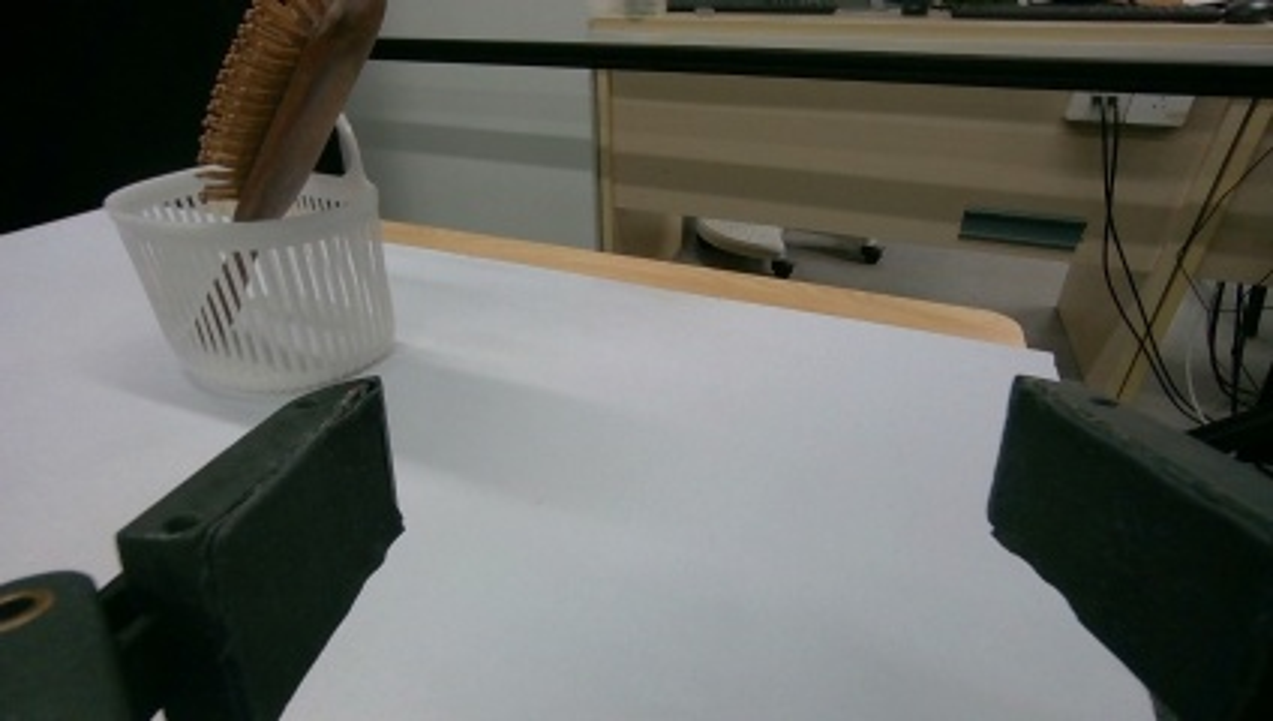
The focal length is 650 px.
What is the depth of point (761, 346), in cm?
37.8
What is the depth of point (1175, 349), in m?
1.385
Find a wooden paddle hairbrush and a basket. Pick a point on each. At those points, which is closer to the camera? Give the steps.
Wooden paddle hairbrush: at (298, 52), depth ≈ 24.7 cm
Basket: at (268, 292), depth ≈ 31.2 cm
Compare the depths: 24.7 < 31.2
Closer to the camera: wooden paddle hairbrush
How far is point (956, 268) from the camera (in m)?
2.032
